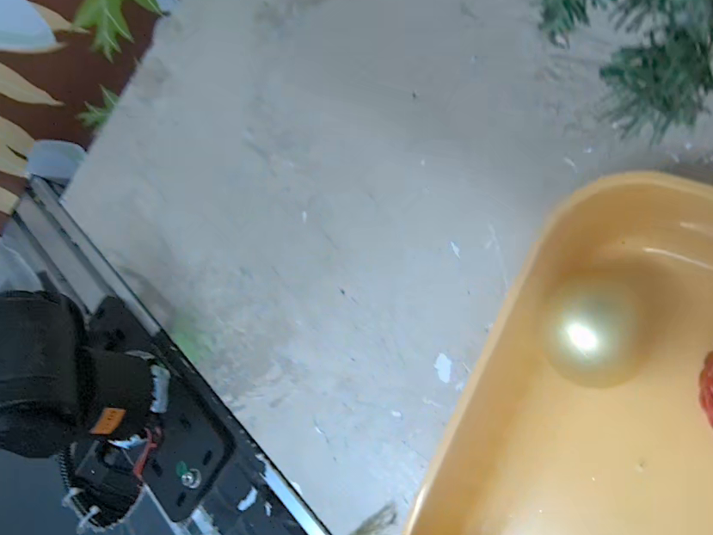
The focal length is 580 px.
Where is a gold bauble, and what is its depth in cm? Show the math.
Position in the image: (590, 312)
Opposite edges: (540, 328), (643, 328)
Size in pixels = 643 - 540 = 103 px
Real size ≈ 5.0 cm
Distance from the camera = focal length × real size / size in pixels = 580 × 5.0 / 103 = 28.2 cm
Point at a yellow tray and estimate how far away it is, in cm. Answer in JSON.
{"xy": [590, 488], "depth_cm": 31.3}
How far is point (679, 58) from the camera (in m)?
0.153
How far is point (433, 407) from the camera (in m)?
0.367
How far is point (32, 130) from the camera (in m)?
0.590
